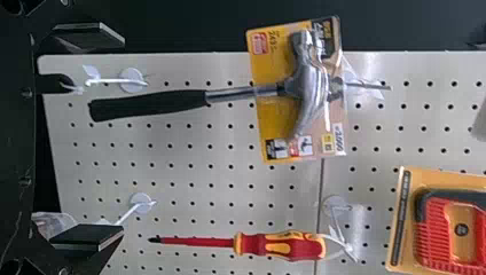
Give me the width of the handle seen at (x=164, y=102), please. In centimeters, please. About 2.2 centimeters across.
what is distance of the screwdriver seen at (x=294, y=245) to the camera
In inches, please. The depth is 10.5 inches.
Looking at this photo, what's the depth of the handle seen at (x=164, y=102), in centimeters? 26.2 centimeters.
